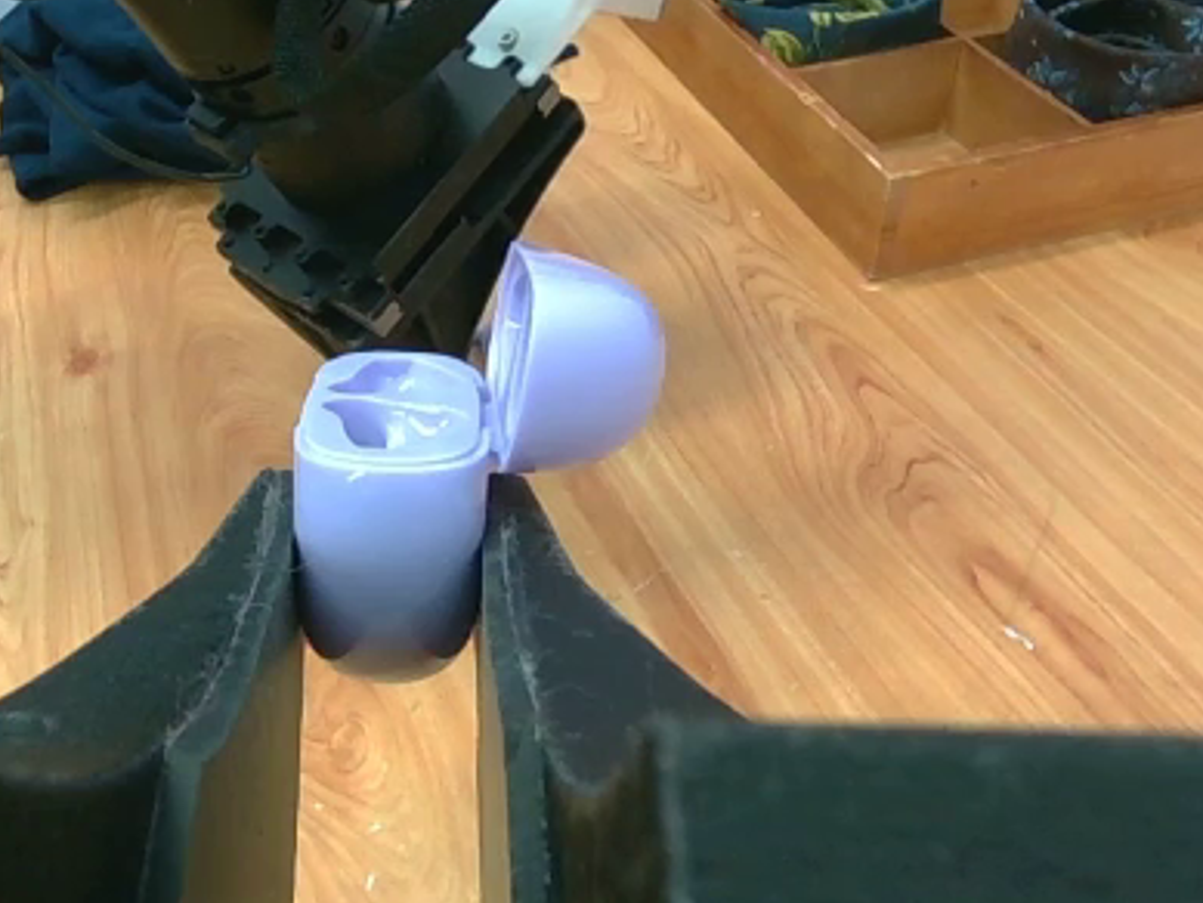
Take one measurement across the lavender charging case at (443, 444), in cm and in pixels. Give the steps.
Actual span ≈ 4.6 cm
Edge pixels: (304, 615), (589, 265)
Span in the image = √((589 - 304)² + (615 - 265)²) = 451 px
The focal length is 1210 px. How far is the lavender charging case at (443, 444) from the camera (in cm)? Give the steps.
Depth = focal length · actual span / span in the image = 1210 · 4.6 / 451 = 12.3 cm
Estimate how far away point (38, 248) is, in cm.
51.9
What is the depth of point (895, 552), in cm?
36.4
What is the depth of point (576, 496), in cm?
38.9
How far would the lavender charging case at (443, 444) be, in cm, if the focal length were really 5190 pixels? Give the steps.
Depth = focal length · actual span / span in the image = 5190 · 4.6 / 451 = 52.9 cm
